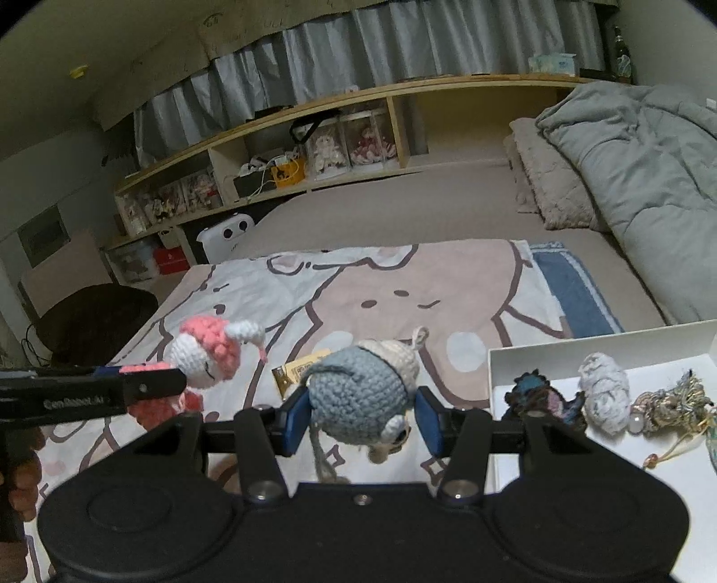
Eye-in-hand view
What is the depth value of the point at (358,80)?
That's 111.5 centimetres.
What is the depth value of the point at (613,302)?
That's 38.8 centimetres.
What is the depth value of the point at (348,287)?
That's 52.9 centimetres.
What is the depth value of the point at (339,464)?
That's 28.3 centimetres.
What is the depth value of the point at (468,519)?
That's 4.7 centimetres.
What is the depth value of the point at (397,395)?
That's 12.6 centimetres.
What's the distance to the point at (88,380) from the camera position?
11.4 centimetres from the camera.
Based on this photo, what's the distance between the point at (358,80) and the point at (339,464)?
That's roughly 135.6 centimetres.
